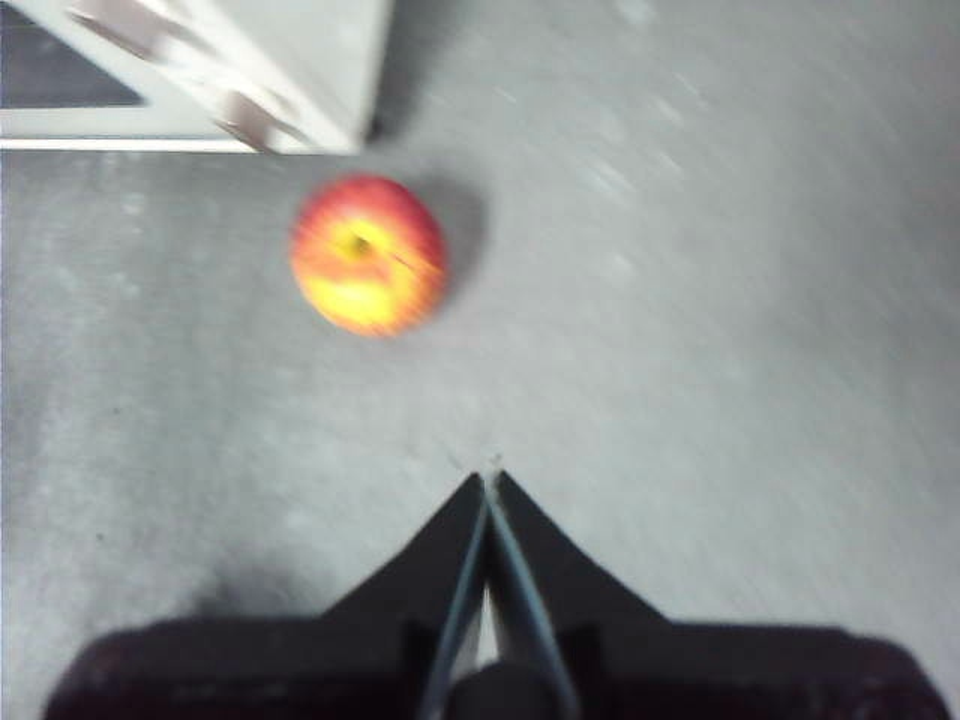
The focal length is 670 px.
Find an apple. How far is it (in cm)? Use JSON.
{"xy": [368, 251], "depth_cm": 31.2}
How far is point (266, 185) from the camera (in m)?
0.408
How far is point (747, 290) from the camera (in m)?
0.318
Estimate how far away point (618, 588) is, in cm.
8.7
